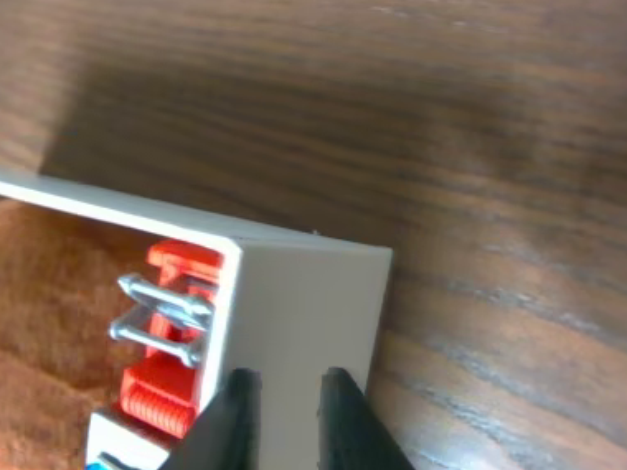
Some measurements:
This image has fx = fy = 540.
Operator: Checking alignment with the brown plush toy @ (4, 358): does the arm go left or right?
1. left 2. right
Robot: 1
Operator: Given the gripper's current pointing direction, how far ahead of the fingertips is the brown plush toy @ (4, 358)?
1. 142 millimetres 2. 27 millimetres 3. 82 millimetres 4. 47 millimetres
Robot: 4
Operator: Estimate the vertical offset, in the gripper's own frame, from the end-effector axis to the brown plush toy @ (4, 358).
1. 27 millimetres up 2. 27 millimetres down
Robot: 2
